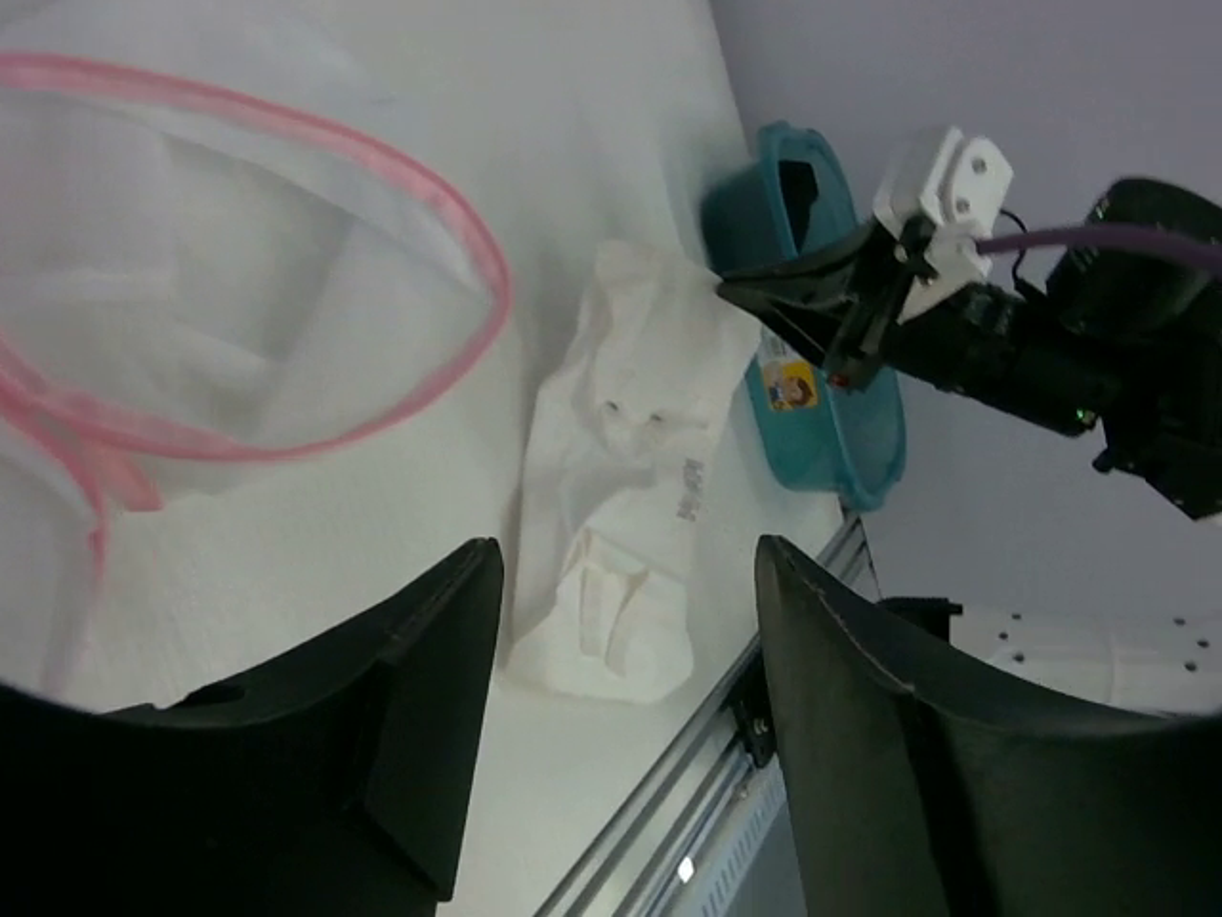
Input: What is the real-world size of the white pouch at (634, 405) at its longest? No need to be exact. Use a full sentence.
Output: The real-world length of the white pouch at (634, 405) comes to approximately 26 centimetres.
